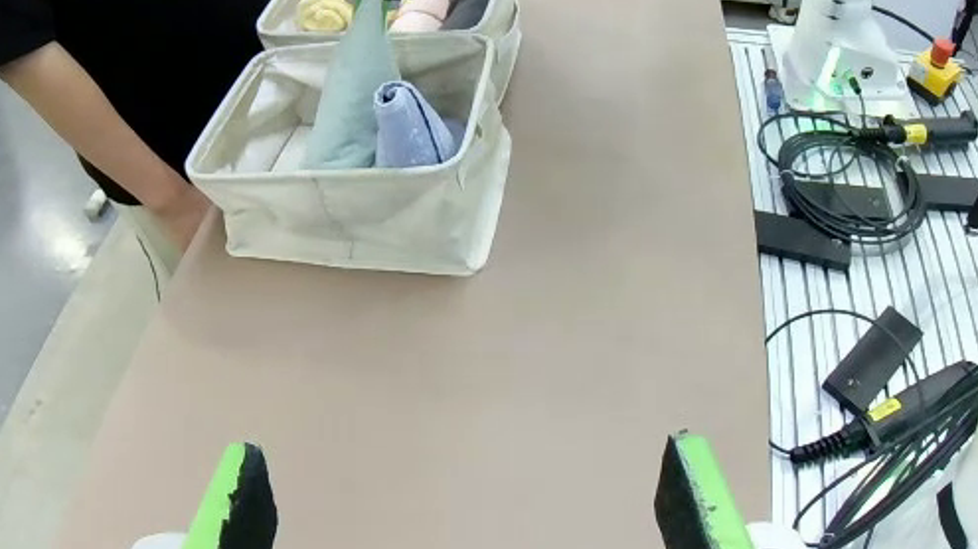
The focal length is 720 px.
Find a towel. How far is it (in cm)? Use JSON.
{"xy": [342, 137], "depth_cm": 64.8}
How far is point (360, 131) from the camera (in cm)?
65.4
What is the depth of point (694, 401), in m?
0.576
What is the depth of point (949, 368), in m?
0.663
